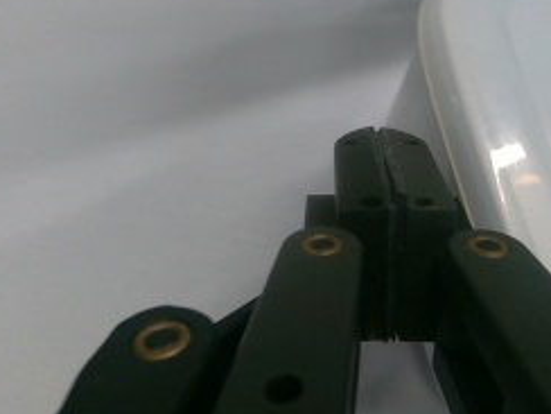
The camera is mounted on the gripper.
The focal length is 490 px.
the pale grey-white tabletop at column 93, row 102 range from camera (centimeters): 13.9
range to point column 265, row 238 (centimeters): 12.8
distance camera to point column 258, row 234 (centimeters): 12.9
point column 369, row 102 camera range (centimeters): 14.7
more distant: point column 375, row 308 or point column 159, row 209: point column 159, row 209
lens-to-point column 299, row 132 distance (centimeters): 14.1
depth of point column 181, row 218 (centimeters): 12.9
